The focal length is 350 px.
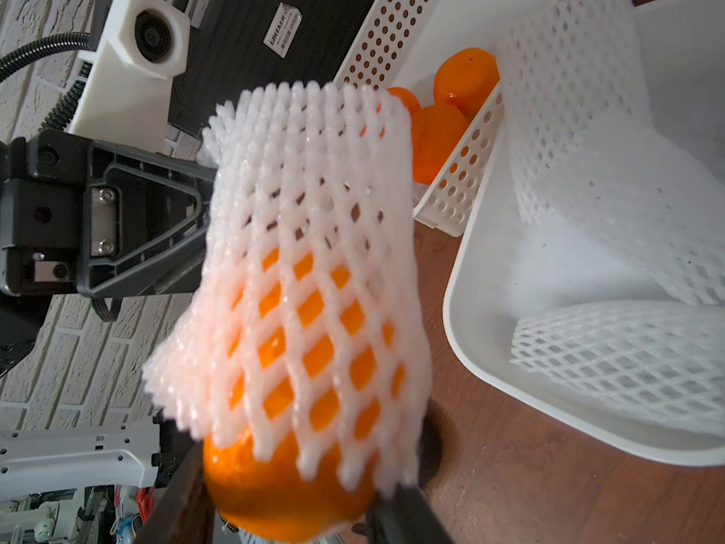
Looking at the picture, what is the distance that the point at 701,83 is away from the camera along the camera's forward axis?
0.27m

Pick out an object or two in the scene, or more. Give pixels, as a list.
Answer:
- net (312, 231)

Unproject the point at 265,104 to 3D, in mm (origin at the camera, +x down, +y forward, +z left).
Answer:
(-50, 107, 32)

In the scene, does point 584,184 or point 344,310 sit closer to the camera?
point 344,310

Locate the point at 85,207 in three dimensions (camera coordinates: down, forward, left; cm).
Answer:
(-2.7, 13.4, 12.4)

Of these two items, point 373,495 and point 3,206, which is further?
point 3,206

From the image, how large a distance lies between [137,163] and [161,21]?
0.07 metres

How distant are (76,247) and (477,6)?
1.517 ft

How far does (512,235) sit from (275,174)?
0.26 m

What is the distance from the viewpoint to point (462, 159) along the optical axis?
0.30 meters

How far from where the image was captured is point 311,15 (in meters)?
0.53

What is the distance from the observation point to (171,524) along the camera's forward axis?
62 millimetres

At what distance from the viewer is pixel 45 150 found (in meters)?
0.12

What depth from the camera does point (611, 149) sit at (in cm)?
23.8

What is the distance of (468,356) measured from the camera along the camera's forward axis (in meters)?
0.27

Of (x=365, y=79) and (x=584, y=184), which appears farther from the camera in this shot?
(x=365, y=79)

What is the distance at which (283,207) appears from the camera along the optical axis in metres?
0.09
